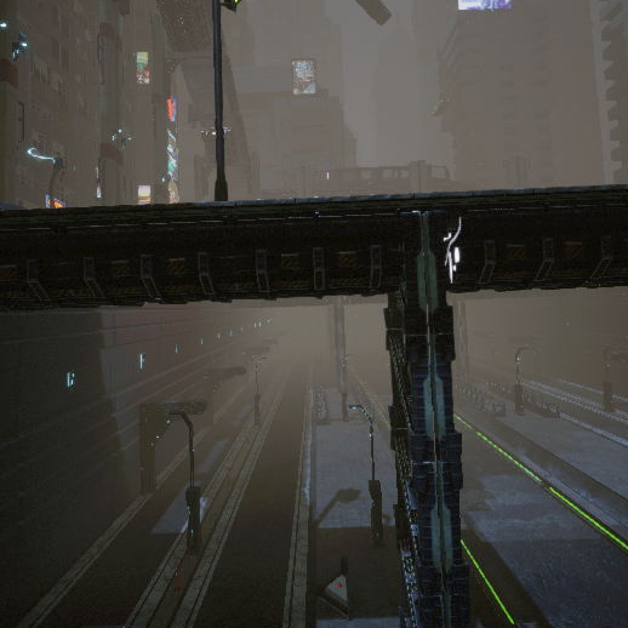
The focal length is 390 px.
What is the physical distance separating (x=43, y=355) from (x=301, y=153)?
63.1 metres

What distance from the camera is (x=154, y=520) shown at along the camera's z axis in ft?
63.0

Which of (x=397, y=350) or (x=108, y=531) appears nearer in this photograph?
(x=397, y=350)

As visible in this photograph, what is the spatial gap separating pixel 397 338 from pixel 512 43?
83147mm

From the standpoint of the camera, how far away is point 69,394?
52.5 feet

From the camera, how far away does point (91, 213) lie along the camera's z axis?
8.44 meters

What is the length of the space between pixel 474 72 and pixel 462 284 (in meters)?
78.3

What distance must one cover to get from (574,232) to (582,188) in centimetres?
134

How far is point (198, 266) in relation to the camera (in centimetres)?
890

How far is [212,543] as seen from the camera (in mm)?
17198

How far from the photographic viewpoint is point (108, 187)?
2697 centimetres

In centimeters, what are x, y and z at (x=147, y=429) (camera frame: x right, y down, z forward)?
(-916, 624, 2173)

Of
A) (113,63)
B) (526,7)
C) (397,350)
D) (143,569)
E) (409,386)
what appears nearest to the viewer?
(409,386)

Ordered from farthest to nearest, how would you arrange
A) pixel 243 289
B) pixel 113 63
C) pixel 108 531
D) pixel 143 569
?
pixel 113 63
pixel 108 531
pixel 143 569
pixel 243 289

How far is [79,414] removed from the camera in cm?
1631

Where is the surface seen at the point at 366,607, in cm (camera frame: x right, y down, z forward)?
(171, 948, 1341)

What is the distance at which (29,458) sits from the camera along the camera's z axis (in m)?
13.7

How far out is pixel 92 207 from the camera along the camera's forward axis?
802 cm

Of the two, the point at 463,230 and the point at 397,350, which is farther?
the point at 397,350

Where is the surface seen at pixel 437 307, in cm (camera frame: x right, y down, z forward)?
(296, -21, 940)

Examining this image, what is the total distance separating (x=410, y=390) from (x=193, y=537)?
1190 centimetres

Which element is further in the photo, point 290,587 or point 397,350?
point 290,587

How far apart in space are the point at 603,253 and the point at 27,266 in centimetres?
1331
